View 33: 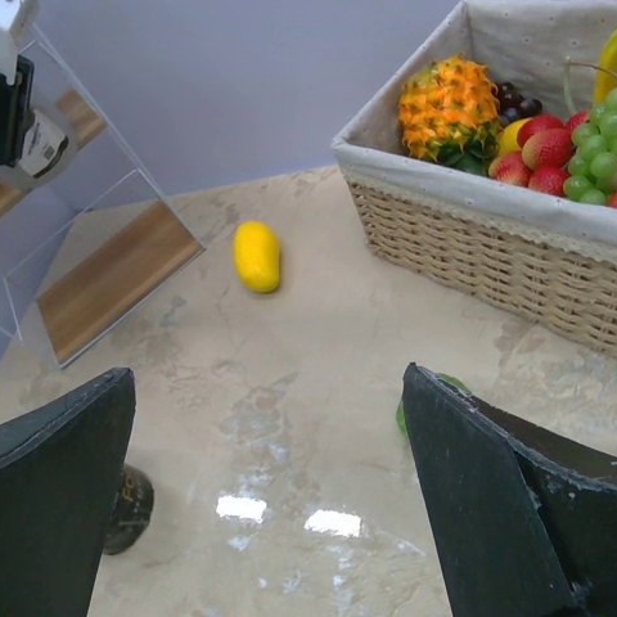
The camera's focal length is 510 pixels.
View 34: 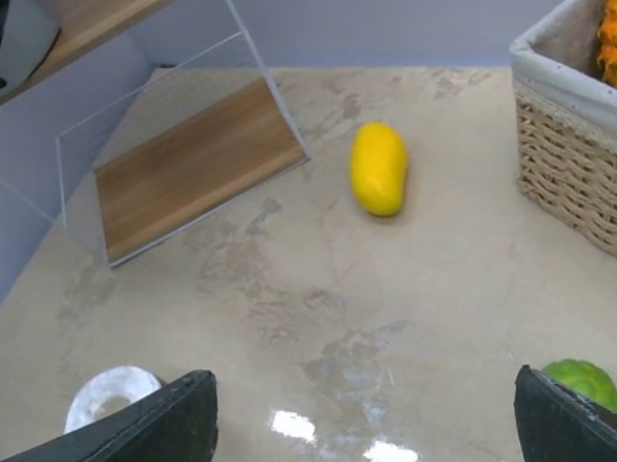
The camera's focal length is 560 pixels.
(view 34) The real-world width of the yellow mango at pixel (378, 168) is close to 2.5 in.
